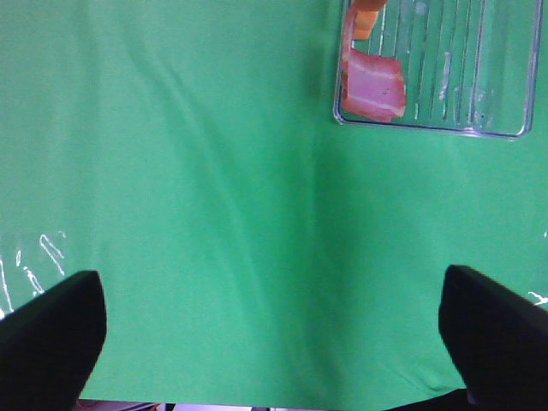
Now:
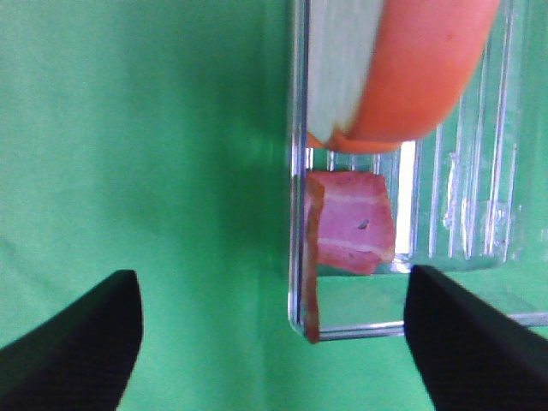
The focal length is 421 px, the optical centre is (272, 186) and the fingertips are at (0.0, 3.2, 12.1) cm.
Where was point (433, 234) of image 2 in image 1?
[431, 104]
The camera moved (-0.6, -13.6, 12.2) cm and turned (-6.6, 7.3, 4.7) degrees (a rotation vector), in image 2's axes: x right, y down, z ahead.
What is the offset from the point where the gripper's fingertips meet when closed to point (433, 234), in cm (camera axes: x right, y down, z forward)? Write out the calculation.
In image 1: (431, 104)
Lens distortion: small
Without the rotation = (431, 104) rotated by (6.6, -7.3, -4.7) degrees = (367, 46)
Parallax in y = 46 - 234 = -188 px
Pixels from centre = 46 - 186 = -140 px
Depth = (focal length · move down - pixels from centre · move ahead) / parallax = (421 · (-13.6) - (-140) · 12.2) / (-188) = (-5725.6 - (-1708)) / (-188) = -4017.6 / (-188) = 21.4 cm
Right of the camera = (x - centre x) · depth / focal length = (433 - 272) · 21.4 / 421 = 8.2 cm
Down from the camera = (y - centre y) · depth / focal length = (234 - 186) · 21.4 / 421 = 2.4 cm
From the fingertips = (right, down, depth) - fingertips = (8.2, 2.4, 21.4) - (0.0, 3.2, 12.1) = (8.2, -0.8, 9.3) cm
Between the fingers? no
